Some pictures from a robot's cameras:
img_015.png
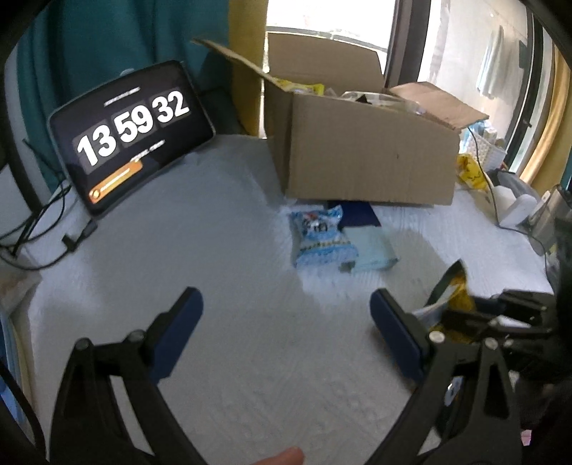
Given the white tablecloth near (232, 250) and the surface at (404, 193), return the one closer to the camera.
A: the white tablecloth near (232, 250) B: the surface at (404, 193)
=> A: the white tablecloth near (232, 250)
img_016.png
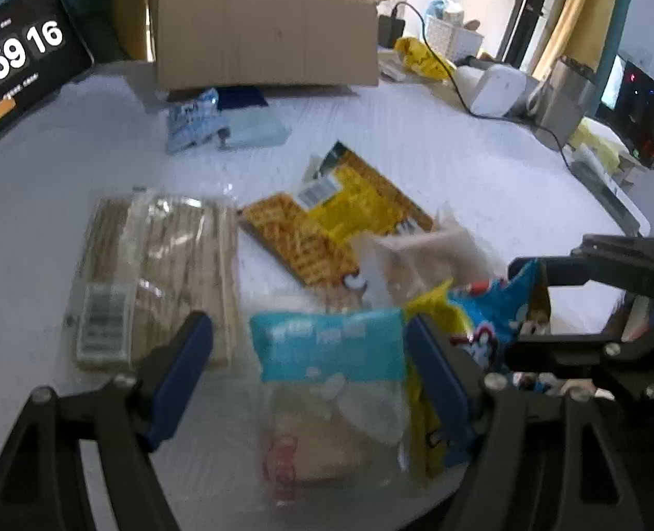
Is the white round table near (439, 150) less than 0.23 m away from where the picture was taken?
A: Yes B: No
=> B: No
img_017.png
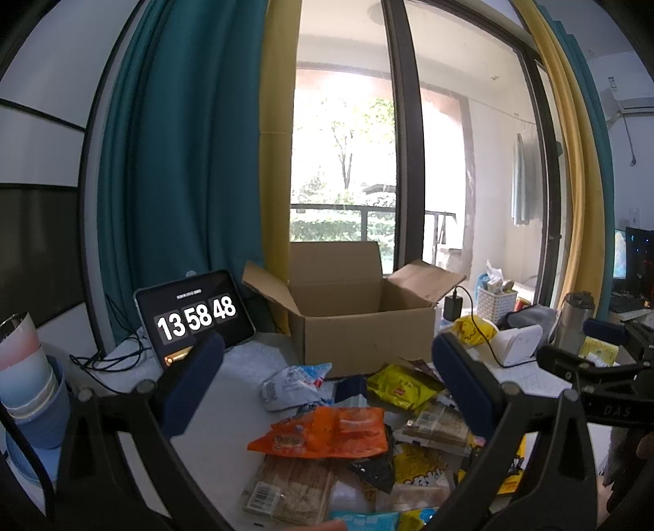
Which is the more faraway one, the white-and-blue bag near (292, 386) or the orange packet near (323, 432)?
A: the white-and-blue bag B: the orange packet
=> A: the white-and-blue bag
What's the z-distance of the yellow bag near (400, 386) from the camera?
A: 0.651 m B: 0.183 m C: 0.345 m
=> C: 0.345 m
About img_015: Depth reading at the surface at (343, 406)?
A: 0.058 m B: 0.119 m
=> B: 0.119 m
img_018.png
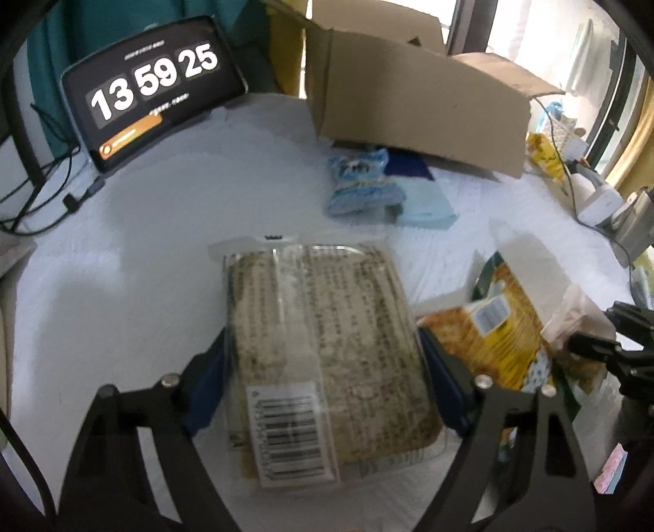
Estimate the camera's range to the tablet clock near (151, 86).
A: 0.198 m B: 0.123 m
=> A: 0.198 m
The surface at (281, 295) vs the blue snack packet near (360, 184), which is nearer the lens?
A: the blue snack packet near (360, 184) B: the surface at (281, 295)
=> B: the surface at (281, 295)
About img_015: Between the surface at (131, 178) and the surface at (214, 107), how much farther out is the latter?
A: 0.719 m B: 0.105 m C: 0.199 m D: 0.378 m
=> B: 0.105 m
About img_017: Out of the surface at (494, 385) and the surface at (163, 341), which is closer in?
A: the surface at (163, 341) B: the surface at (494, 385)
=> B: the surface at (494, 385)
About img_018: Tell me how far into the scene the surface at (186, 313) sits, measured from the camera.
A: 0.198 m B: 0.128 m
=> B: 0.128 m
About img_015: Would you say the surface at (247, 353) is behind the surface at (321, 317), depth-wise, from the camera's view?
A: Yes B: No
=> B: No
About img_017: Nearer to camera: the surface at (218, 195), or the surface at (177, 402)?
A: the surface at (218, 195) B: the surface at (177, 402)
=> B: the surface at (177, 402)
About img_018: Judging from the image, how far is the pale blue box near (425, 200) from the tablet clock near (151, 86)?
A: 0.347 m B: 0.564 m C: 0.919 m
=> A: 0.347 m
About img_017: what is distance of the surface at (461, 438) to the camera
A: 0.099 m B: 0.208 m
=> B: 0.208 m
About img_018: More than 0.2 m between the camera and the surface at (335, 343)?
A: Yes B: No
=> B: No
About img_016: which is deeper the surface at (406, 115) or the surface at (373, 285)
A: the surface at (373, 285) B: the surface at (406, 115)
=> B: the surface at (406, 115)
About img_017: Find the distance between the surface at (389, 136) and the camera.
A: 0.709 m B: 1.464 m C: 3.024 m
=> A: 0.709 m
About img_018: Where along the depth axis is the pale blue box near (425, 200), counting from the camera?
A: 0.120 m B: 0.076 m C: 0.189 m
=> C: 0.189 m
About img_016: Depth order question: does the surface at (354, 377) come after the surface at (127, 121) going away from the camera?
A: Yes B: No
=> B: No
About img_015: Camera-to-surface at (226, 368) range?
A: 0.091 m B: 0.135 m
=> B: 0.135 m
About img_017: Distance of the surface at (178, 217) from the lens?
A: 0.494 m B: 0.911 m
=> A: 0.494 m
